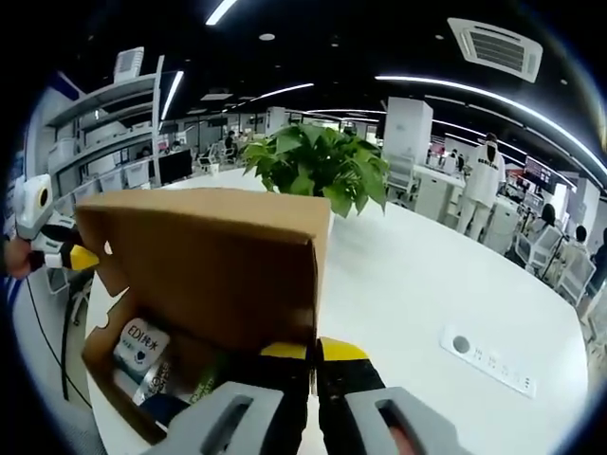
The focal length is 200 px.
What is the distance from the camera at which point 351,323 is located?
31.6 centimetres

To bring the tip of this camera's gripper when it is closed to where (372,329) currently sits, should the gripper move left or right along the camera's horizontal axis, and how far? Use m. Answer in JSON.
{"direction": "right", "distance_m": 0.087}

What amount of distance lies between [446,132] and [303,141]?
20.912 feet

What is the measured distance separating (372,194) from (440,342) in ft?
1.159

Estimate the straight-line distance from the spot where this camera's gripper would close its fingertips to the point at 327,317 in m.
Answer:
0.210

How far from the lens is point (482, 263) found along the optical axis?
0.505m

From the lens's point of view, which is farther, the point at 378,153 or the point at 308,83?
the point at 308,83

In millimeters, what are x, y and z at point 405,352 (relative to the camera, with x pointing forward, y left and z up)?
(264, -146, -171)

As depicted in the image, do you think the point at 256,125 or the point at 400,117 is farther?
the point at 256,125

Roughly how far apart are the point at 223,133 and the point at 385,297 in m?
6.443

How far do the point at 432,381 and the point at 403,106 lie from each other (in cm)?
571.0

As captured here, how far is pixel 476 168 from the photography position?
1.626 metres

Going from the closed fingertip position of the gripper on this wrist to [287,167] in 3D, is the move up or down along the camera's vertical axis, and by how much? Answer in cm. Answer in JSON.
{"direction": "up", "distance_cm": 22.7}

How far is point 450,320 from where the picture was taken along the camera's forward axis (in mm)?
313

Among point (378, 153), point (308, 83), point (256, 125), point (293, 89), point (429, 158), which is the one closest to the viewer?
point (378, 153)

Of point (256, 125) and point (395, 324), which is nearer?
point (395, 324)

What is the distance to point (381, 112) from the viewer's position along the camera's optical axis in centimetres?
449.5

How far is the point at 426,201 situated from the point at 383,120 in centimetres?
354.7

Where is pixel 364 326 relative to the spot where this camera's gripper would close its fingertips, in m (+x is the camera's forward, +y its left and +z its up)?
(0.184, -0.074, -0.082)

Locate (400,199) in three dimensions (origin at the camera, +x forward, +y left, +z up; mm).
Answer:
(3054, -1440, 754)

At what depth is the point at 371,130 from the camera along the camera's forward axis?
16.362 ft

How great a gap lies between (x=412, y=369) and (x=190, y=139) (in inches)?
260.04

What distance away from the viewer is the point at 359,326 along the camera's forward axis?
31.1cm

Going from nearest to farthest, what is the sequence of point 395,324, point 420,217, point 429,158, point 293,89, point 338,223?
point 395,324
point 338,223
point 420,217
point 293,89
point 429,158

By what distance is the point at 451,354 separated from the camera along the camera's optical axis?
24.7cm

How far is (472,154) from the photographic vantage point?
166.2cm

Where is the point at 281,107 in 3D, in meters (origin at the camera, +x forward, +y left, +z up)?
(5.109, 1.015, 4.273)
